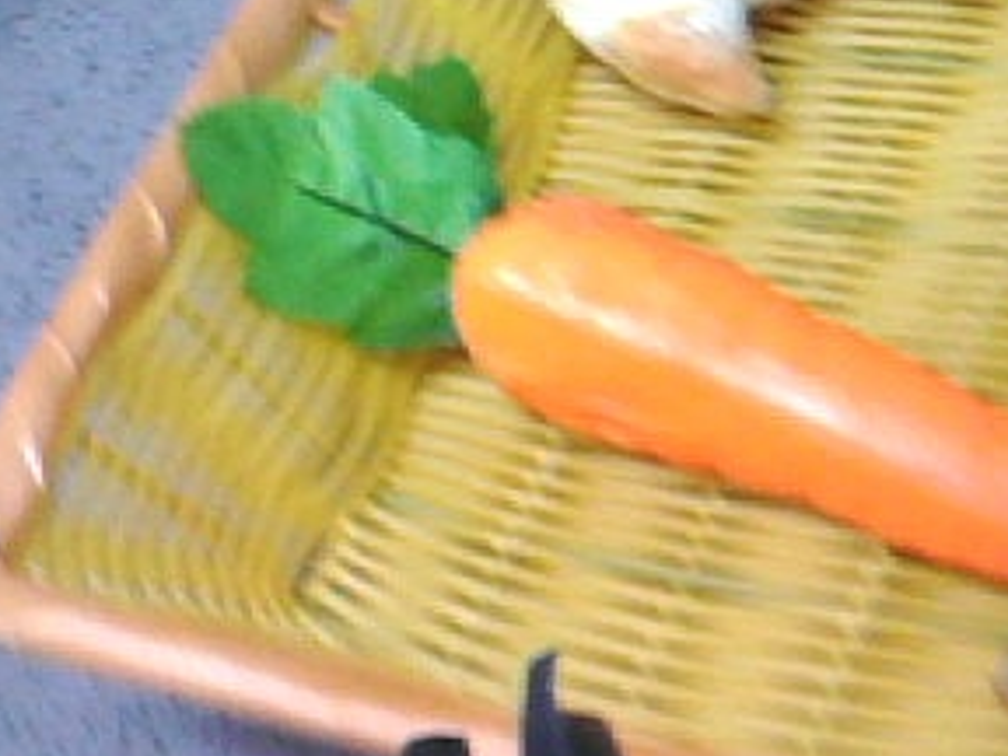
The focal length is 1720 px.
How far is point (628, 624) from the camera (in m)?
0.300
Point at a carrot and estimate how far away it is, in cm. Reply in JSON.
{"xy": [617, 327], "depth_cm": 29.5}
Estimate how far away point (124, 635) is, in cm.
24.0
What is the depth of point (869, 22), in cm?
38.2
